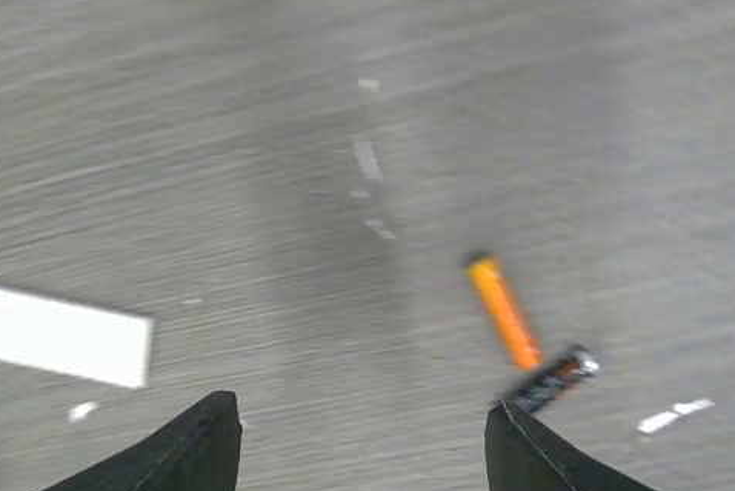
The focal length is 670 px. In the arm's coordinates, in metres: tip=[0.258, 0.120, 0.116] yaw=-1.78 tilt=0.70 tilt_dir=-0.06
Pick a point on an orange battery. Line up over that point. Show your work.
Orange battery: at (505, 313)
Spot straight below the gripper: (401, 334)
Gap right in the picture ~ 0.038 m
Gap up in the picture ~ 0.010 m
Picture right, in the arm's axes = (cos(yaw), sin(yaw)) = (cos(-1.78), sin(-1.78)) = (-0.208, -0.978)
Picture up, in the arm's axes = (-sin(yaw), cos(yaw)) = (0.978, -0.208)
Move = gap right * picture right + gap up * picture up = 0.038 * (-0.208, -0.978) + 0.010 * (0.978, -0.208) = (0.002, -0.039) m
Goal = tip + move = (0.258, 0.120) + (0.002, -0.039) = (0.260, 0.081) m
Length of the move = sqrt(0.002**2 + (-0.039)**2) = 0.039 m
Lined up before moving (within 0.02 m)? 0.039 >= 0.02, so no
